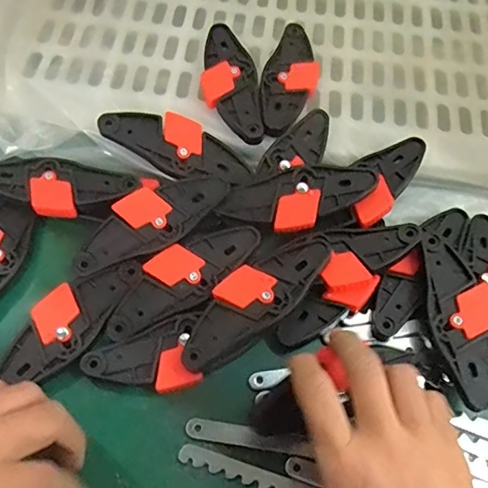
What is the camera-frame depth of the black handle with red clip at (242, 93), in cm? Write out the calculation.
Edge pixels: (218, 23), (250, 144)
Real size across the line of sight ~ 10.9 cm
Size in pixels = sqrt((250 - 218)**2 + (144 - 23)**2) = 125 px
Focal length ~ 510 px
Distance from the camera = focal length * real size / size in pixels = 510 * 10.9 / 125 = 44.5 cm
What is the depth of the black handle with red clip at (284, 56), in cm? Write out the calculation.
Edge pixels: (294, 23), (277, 137)
Real size across the line of sight ~ 10.1 cm
Size in pixels = sqrt((294 - 277)**2 + (137 - 23)**2) = 115 px
Distance from the camera = focal length * real size / size in pixels = 510 * 10.1 / 115 = 44.8 cm
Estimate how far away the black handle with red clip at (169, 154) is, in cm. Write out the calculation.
Edge pixels: (114, 112), (234, 184)
Real size across the line of sight ~ 11.1 cm
Size in pixels = sqrt((234 - 114)**2 + (184 - 112)**2) = 140 px
Distance from the camera = focal length * real size / size in pixels = 510 * 11.1 / 140 = 40.4 cm
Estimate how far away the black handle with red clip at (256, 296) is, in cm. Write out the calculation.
Edge pixels: (183, 364), (326, 239)
Real size across the line of sight ~ 13.3 cm
Size in pixels = sqrt((326 - 183)**2 + (364 - 239)**2) = 190 px
Distance from the camera = focal length * real size / size in pixels = 510 * 13.3 / 190 = 35.7 cm
